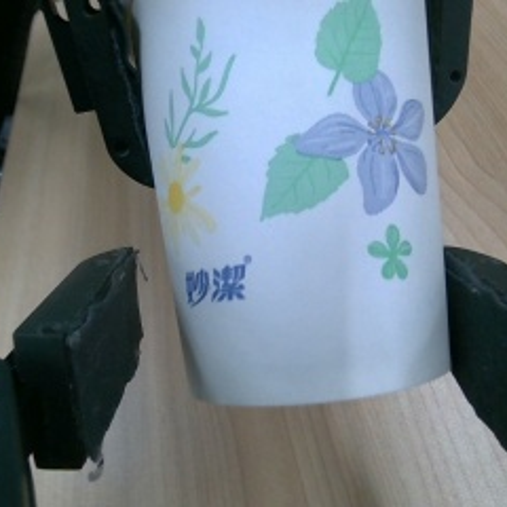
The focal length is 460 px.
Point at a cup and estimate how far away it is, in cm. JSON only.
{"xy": [288, 94], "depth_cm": 6.2}
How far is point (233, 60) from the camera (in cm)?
6.3
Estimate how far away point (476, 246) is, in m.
0.20
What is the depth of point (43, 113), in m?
0.31
